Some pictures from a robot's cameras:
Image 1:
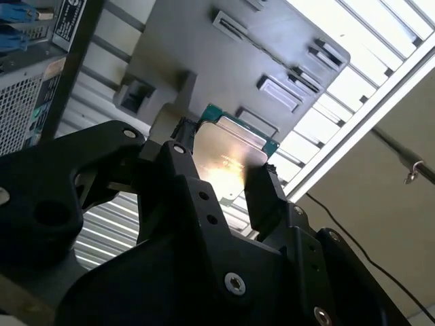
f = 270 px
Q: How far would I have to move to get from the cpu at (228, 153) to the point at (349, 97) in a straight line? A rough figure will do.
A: roughly 27 centimetres
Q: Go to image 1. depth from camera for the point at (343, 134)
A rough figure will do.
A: roughly 37 centimetres
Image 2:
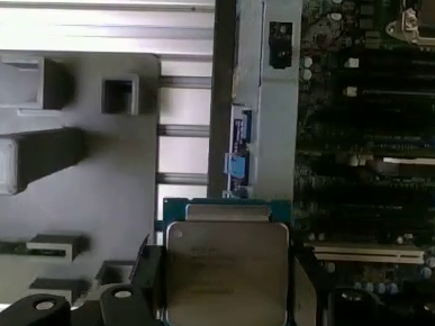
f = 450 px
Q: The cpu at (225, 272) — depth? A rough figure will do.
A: roughly 16 centimetres
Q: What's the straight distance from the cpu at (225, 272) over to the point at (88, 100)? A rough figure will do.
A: roughly 23 centimetres
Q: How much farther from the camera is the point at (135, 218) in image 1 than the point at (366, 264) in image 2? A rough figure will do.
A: 10 centimetres
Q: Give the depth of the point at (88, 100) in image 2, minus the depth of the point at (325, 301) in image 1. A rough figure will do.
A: 28 centimetres
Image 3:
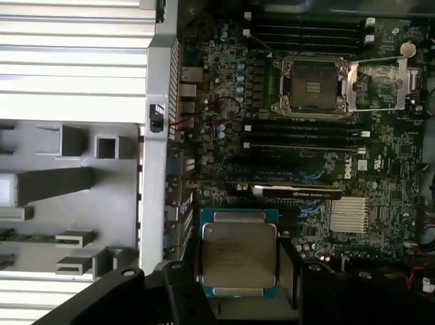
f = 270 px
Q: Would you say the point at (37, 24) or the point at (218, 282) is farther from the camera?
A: the point at (37, 24)
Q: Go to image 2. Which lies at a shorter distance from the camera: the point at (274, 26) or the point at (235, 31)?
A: the point at (274, 26)
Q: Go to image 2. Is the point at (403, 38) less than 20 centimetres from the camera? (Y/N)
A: N
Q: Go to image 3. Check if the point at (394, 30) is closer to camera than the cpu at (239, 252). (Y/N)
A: N
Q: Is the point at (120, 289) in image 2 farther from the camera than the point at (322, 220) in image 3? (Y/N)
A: N
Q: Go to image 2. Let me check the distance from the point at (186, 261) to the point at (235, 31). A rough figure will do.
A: roughly 21 centimetres
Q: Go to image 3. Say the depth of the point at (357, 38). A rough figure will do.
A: roughly 33 centimetres
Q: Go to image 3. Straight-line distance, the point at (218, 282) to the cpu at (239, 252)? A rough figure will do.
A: roughly 2 centimetres
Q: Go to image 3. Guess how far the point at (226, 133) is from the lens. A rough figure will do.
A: roughly 34 centimetres
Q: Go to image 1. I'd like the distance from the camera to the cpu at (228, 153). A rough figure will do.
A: roughly 14 centimetres
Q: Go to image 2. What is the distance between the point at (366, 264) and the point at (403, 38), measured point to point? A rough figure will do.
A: roughly 17 centimetres
